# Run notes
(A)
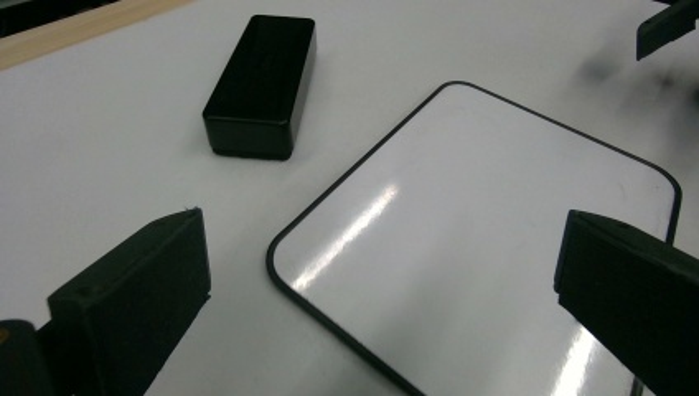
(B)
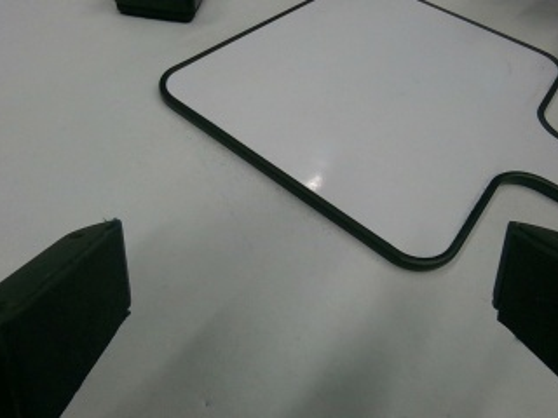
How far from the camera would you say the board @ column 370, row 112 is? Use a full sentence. The distance between the lens and the board @ column 370, row 112 is 0.194 meters.
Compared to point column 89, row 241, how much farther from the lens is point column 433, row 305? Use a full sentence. Compared with point column 89, row 241, point column 433, row 305 is farther from the lens by 0.060 meters.
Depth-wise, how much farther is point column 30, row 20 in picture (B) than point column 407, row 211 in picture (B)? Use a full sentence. Compared with point column 407, row 211 in picture (B), point column 30, row 20 in picture (B) is farther from the lens by 0.064 meters.
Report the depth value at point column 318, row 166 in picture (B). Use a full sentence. From where the picture was taken, point column 318, row 166 in picture (B) is about 0.168 meters away.
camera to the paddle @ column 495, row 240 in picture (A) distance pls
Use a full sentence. The camera is separated from the paddle @ column 495, row 240 in picture (A) by 0.185 meters.
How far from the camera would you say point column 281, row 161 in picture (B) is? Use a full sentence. Along the camera's viewing axis, point column 281, row 161 in picture (B) is 0.168 meters out.
